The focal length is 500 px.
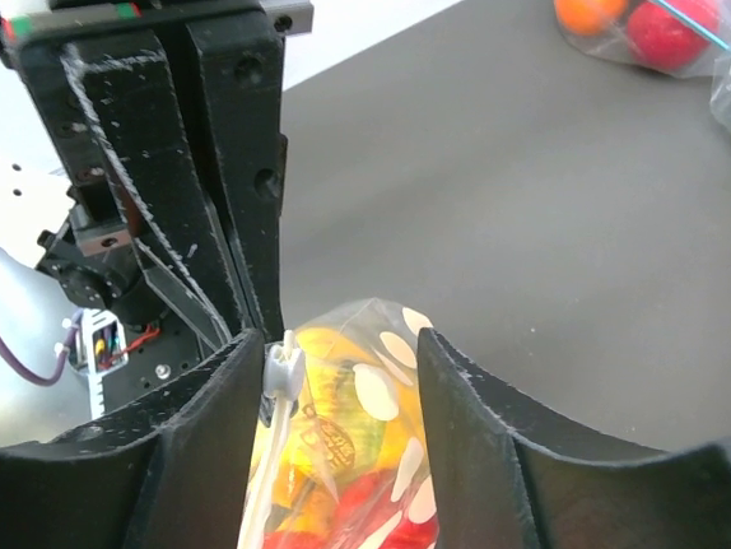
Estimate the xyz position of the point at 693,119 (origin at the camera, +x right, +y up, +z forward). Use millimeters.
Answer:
(314, 149, 481)

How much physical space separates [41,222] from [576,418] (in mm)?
431

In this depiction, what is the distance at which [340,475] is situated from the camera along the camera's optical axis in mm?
210

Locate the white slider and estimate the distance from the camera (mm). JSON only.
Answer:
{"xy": [279, 372], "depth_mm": 153}

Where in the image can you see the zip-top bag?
[380,391]

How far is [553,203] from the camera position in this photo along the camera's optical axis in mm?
472

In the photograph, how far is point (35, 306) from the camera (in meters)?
0.561

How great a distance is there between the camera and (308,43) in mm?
692

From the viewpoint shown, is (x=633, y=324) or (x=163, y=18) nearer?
(x=163, y=18)

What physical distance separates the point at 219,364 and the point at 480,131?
0.490 meters

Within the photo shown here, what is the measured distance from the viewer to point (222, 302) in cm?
15.2

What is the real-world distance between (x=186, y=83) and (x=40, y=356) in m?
0.514

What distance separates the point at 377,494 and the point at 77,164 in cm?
17.3

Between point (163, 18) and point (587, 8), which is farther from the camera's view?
point (587, 8)

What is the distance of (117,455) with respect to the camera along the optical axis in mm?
59

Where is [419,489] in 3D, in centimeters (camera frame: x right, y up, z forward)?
(2.6, -10.3, 23.9)

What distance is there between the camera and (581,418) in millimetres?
371

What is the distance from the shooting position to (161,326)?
49.0 centimetres

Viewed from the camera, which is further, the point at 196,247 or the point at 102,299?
the point at 102,299
